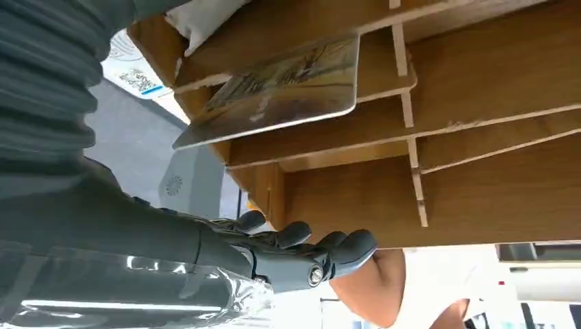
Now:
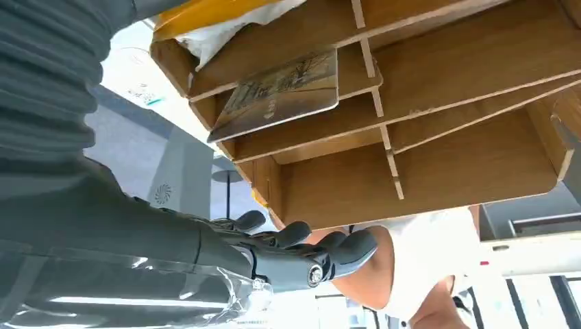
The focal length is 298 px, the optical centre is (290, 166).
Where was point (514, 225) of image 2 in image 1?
[536, 248]
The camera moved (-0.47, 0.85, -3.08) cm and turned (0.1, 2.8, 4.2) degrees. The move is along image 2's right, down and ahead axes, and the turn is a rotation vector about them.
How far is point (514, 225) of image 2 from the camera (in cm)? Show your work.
Match in image 1: (536, 248)
Lens distortion: small
Without the rotation = (536, 248) rotated by (-0.1, -2.8, -4.2) degrees = (518, 228)
Shift in x = 518 - 514 = 4 px, too small to triangulate
Estimated depth ≈ 209.0 cm
